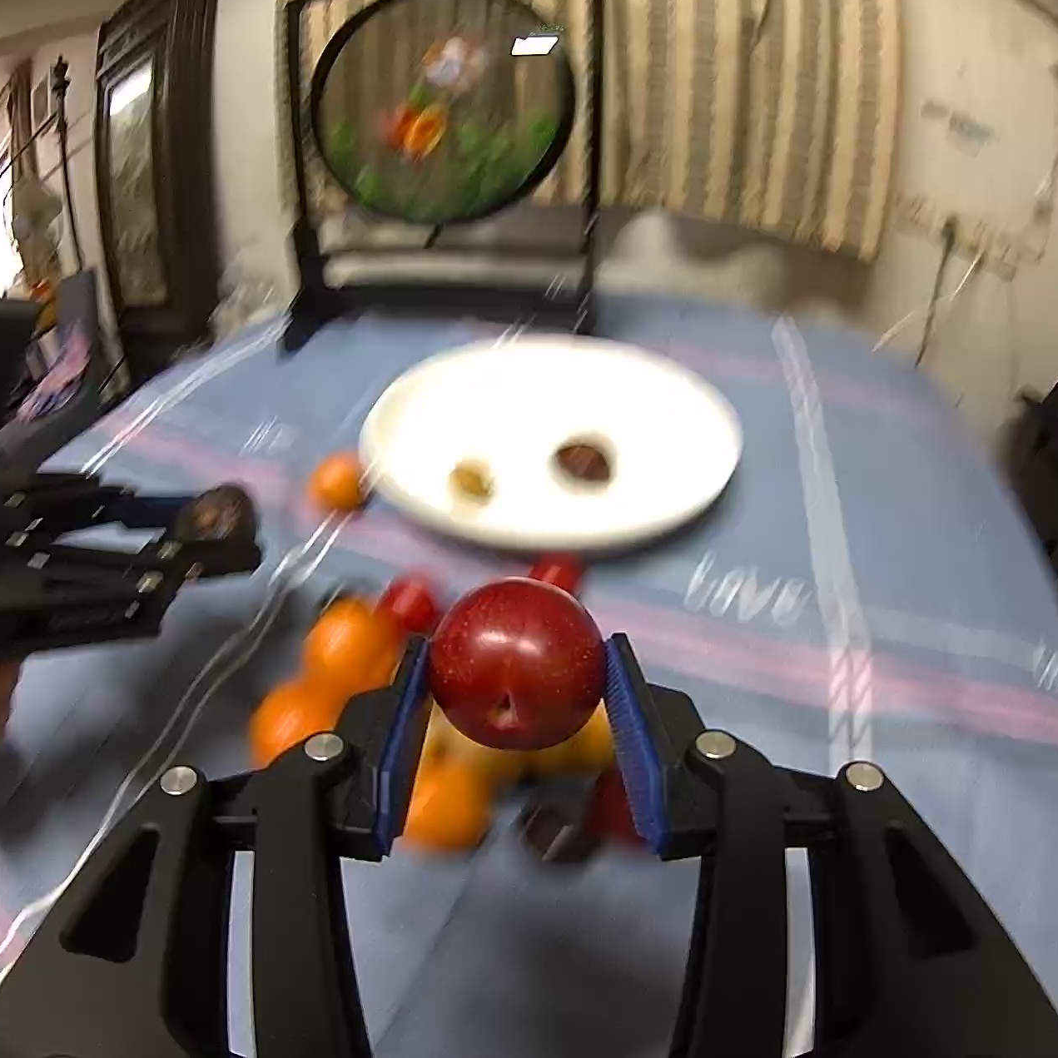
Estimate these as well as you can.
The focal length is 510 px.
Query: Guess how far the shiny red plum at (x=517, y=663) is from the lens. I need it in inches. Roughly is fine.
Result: 4in
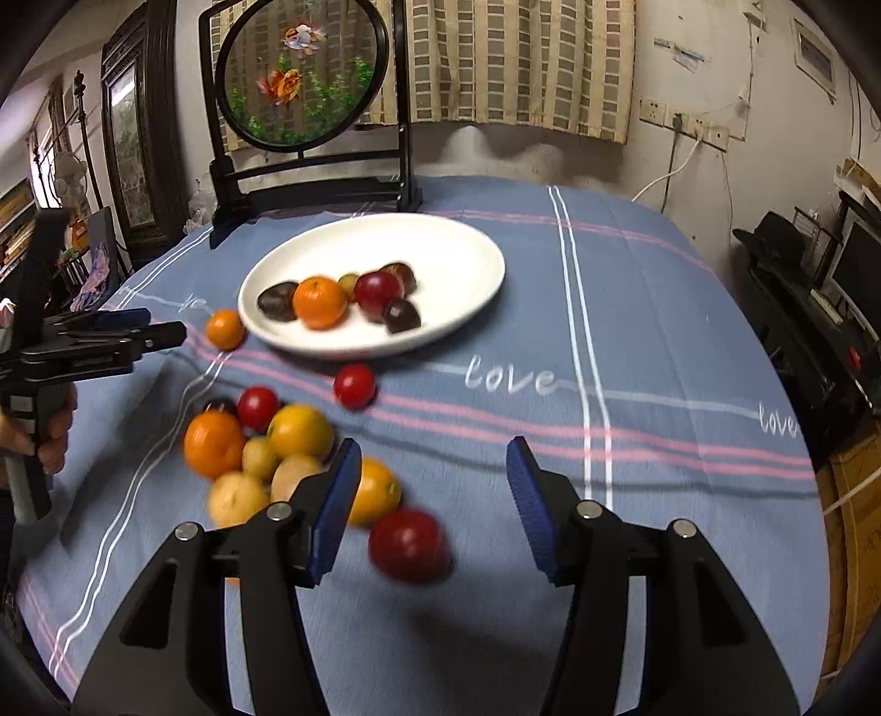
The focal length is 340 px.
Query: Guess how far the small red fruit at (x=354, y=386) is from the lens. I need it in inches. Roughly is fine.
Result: 9in
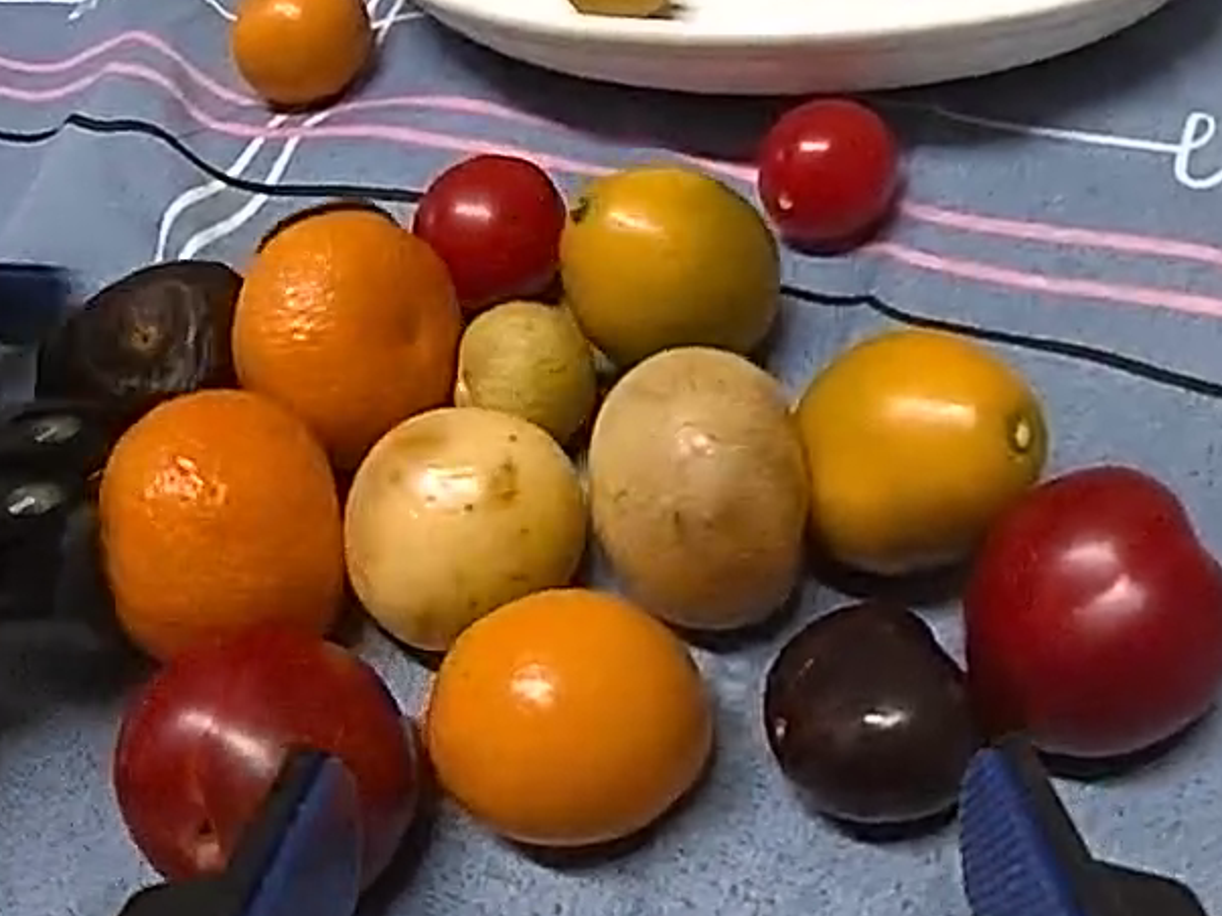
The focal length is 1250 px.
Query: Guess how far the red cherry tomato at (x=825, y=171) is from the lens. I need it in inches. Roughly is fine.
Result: 10in
